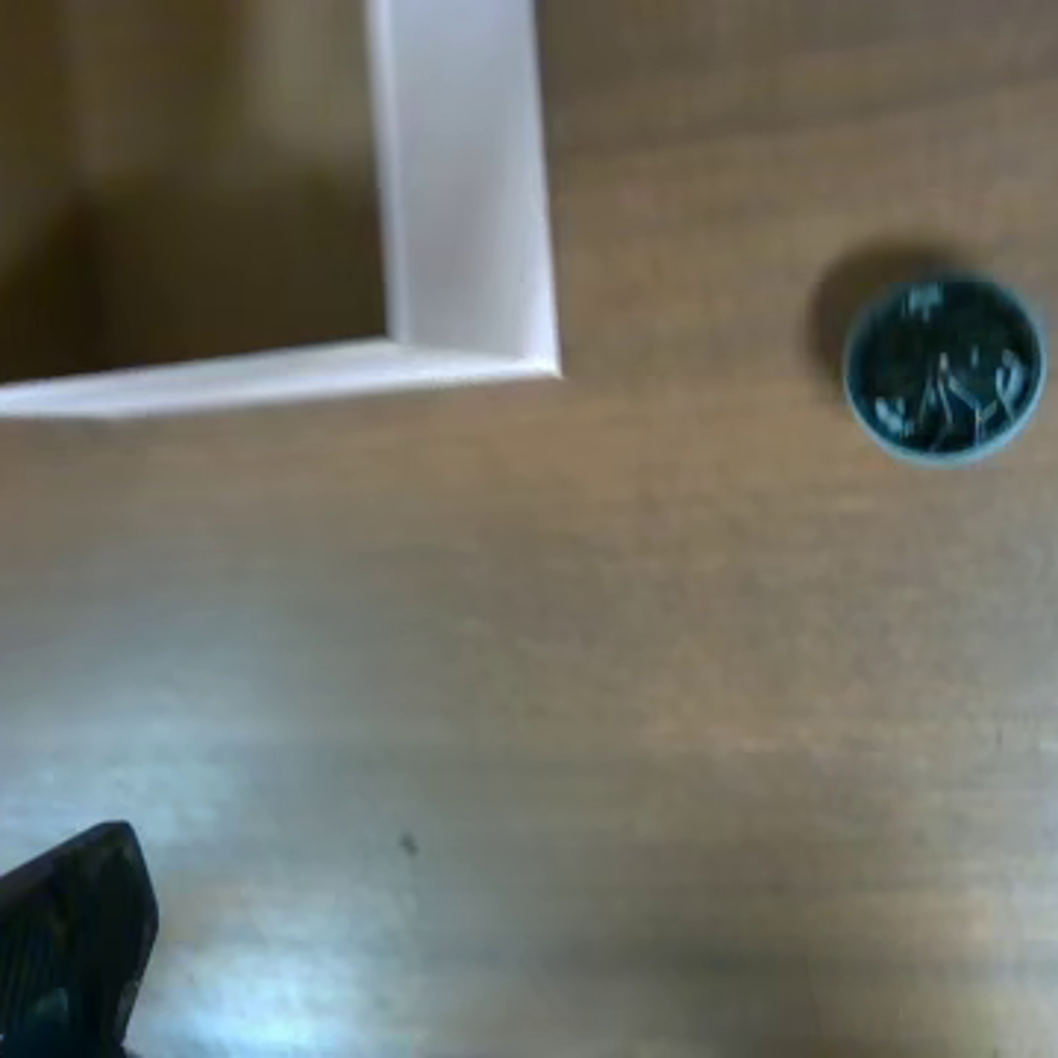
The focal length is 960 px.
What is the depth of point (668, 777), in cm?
31.9
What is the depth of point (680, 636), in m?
0.313
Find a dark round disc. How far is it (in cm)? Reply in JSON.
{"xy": [944, 371], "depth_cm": 25.8}
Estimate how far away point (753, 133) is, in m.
0.289
